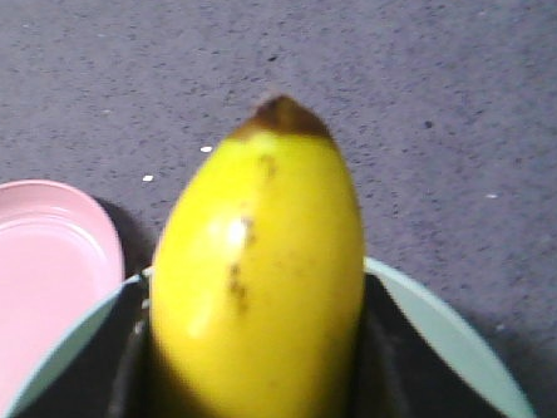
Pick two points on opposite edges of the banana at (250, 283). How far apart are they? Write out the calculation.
Actual span ≈ 3.2 cm
Opposite edges: (152, 280), (363, 288)
Span in the image = √((363 - 152)² + (288 - 280)²) = 211 px
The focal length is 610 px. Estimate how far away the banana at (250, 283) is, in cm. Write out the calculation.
Distance from the camera = focal length × actual span / span in the image = 610 × 3.2 / 211 = 9.3 cm
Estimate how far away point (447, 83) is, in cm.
37.8
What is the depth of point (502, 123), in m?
0.349
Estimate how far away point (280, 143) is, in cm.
9.4
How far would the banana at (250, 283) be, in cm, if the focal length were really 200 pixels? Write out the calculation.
Distance from the camera = focal length × actual span / span in the image = 200 × 3.2 / 211 = 3.0 cm
